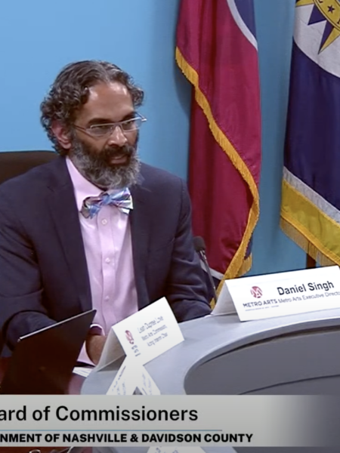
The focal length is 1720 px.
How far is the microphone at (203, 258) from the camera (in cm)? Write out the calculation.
Edges: (197, 236), (215, 303)
Physical size across the view: about 14.6 cm
Size in pixels = sqrt((215 - 197)^2 + (303 - 236)^2) = 69 px
Depth = focal length * physical size / size in pixels = 1720 * 14.6 / 69 = 363.9 cm
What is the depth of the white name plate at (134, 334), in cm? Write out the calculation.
Edges: (94, 368), (177, 321)
Physical size across the view: about 17.6 cm
Size in pixels = sqrt((177 - 94)^2 + (368 - 321)^2) = 95 px
Depth = focal length * physical size / size in pixels = 1720 * 17.6 / 95 = 318.7 cm
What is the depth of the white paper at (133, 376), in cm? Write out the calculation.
Edges: (106, 392), (160, 392)
Physical size across the view: about 9.3 cm
Size in pixels = 160 - 106 = 54 px
Depth = focal length * physical size / size in pixels = 1720 * 9.3 / 54 = 296.2 cm
